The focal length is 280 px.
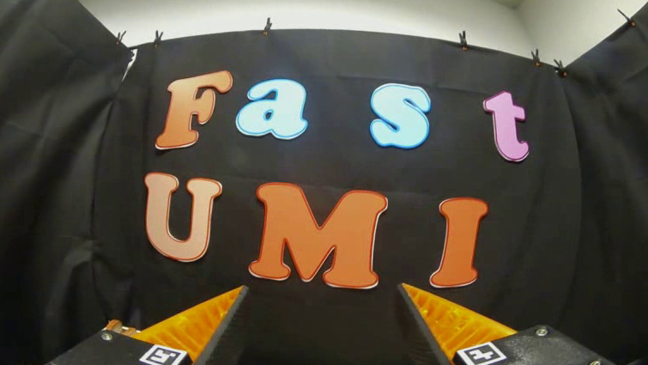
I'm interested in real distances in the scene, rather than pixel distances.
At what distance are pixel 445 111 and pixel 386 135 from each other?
0.213 meters

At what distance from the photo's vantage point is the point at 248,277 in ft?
2.504

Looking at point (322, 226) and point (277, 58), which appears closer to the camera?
point (322, 226)

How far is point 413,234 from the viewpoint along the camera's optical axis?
0.738 meters

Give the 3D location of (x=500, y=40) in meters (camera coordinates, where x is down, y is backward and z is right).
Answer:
(-1.030, -1.318, 1.140)

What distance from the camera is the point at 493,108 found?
0.768 meters

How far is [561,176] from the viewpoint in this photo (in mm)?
710

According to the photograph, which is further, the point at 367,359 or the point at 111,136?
the point at 111,136

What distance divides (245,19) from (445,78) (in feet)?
3.675

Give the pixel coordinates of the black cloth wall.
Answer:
(27, 197)

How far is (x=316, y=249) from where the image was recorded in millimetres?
754

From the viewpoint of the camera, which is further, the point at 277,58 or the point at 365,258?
the point at 277,58

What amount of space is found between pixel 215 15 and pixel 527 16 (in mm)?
2205

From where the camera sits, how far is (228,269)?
30.45 inches

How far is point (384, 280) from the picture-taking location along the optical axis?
0.727 metres

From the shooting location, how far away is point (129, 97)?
2.830 feet

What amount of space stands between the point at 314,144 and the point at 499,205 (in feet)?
1.967

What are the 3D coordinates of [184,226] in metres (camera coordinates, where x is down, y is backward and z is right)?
(0.162, -0.806, -0.442)
